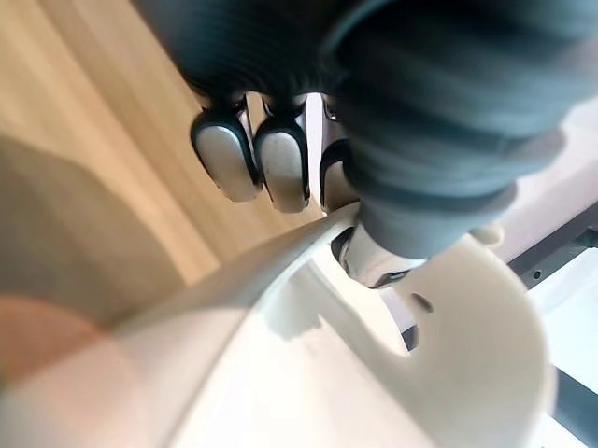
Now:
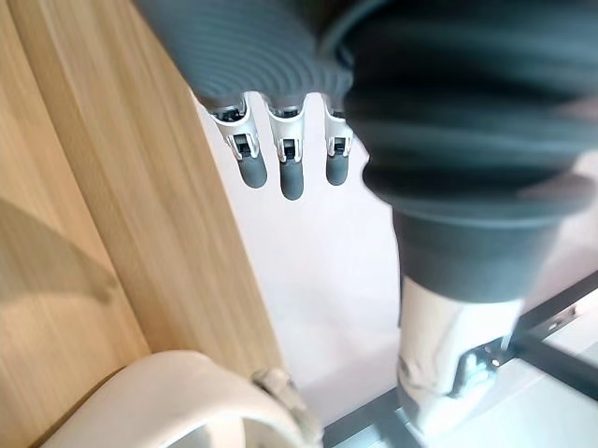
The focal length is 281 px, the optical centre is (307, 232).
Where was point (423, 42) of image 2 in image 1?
on the gripper
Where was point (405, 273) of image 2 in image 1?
on the gripper
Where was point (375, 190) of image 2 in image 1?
on the gripper
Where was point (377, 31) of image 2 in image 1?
on the gripper
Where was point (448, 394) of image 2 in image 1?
moved
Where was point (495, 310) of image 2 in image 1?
on the gripper
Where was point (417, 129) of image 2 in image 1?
on the gripper
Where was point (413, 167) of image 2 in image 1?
on the gripper
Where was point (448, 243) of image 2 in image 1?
on the gripper
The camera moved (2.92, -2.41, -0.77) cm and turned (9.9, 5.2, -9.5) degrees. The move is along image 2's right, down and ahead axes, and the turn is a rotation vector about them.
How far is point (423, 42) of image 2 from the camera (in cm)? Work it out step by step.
In image 1: it moves with the camera, so can't triangulate
Depth by eye ≈ 4.6 cm
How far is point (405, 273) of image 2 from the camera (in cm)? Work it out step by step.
In image 1: it moves with the camera, so can't triangulate
Depth by eye ≈ 7.6 cm
